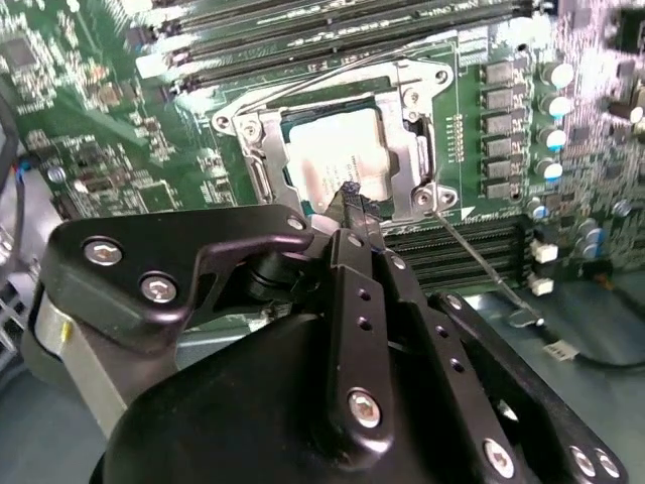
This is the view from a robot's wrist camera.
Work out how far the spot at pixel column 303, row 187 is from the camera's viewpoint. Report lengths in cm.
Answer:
Roughly 18.2 centimeters.
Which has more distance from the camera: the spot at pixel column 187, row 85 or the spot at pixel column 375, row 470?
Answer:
It's the spot at pixel column 187, row 85.
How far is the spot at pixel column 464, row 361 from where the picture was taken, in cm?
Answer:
Roughly 8.6 centimeters.
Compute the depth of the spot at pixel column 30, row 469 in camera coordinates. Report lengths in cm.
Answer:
It's 19.0 centimeters away.
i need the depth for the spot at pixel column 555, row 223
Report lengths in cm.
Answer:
Estimated at 19.6 centimeters.
